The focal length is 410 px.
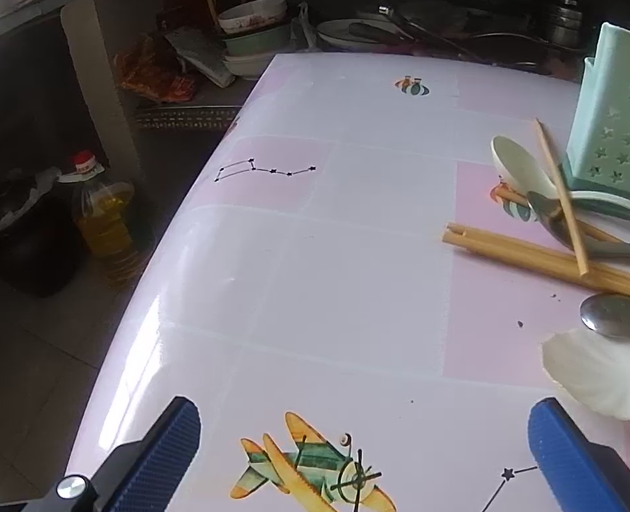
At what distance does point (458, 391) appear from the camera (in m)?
0.177

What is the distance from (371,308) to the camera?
0.218 m

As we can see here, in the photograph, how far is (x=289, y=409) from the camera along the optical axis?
0.181 meters

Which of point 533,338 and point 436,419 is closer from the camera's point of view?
point 436,419

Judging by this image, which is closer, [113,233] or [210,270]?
[210,270]

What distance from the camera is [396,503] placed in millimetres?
143

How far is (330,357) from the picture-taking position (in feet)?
0.652

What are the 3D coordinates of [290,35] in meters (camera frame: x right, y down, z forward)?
(-0.059, -0.448, 0.746)

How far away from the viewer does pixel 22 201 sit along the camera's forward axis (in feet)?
2.601

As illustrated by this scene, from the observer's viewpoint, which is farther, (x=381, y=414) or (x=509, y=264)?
(x=509, y=264)

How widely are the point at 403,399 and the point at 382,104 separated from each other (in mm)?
312

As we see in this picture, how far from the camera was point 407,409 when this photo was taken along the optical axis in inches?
6.85

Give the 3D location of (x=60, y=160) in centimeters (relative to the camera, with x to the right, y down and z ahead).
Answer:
(-72.2, -28.1, 97.3)

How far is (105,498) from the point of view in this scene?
0.211ft

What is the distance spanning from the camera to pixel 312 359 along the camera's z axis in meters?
0.199

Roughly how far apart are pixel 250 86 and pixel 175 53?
0.225m

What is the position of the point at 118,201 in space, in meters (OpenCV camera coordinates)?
(-0.431, -0.124, 0.819)

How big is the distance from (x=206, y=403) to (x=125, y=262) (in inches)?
31.56

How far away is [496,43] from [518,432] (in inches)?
27.30

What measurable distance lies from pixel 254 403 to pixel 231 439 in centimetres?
2.1

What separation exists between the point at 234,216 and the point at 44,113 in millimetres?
1154

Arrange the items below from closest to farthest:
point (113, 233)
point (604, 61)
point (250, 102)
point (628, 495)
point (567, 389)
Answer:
point (628, 495) → point (567, 389) → point (604, 61) → point (250, 102) → point (113, 233)

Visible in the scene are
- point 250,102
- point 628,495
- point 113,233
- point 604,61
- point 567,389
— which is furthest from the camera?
point 113,233
